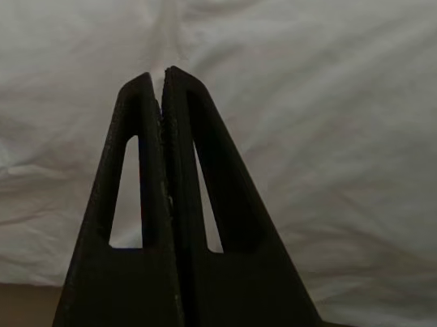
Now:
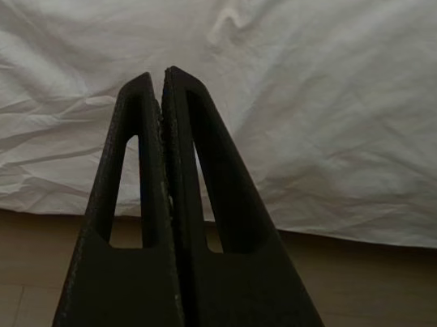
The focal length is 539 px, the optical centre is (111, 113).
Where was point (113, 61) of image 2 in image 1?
[34, 129]
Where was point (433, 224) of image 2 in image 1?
[402, 296]
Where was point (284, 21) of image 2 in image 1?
[221, 84]
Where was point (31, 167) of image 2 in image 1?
out of view
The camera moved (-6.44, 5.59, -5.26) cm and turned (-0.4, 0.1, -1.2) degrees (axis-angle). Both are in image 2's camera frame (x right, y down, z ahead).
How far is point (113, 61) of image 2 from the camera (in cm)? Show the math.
Match in image 1: (34, 129)
Lens distortion: small
Without the rotation = (34, 129) rotated by (0.4, -0.1, 1.2) degrees = (33, 124)
Shift in x = 33 - 113 = -80 px
Pixels from centre = 33 - 111 = -78 px
Depth = (focal length × move right - pixels from centre × move ahead) / shift = (539 × (-6.44) - (-78) × (-5.26)) / (-80) = (-3471.16 - 410.28) / (-80) = -3881.44 / (-80) = 48.5 cm
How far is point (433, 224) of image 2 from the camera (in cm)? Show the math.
Match in image 1: (402, 296)
Lens distortion: small
Without the rotation = (402, 296) rotated by (0.4, -0.1, 1.2) degrees = (396, 298)
Shift in y = 298 - 224 = 74 px
Pixels from centre = 298 - 113 = 185 px
Depth = (focal length × move down - pixels from centre × move ahead) / shift = (539 × 5.59 - 185 × (-5.26)) / 74 = (3013.01 - (-973.1)) / 74 = 3986.11 / 74 = 53.9 cm
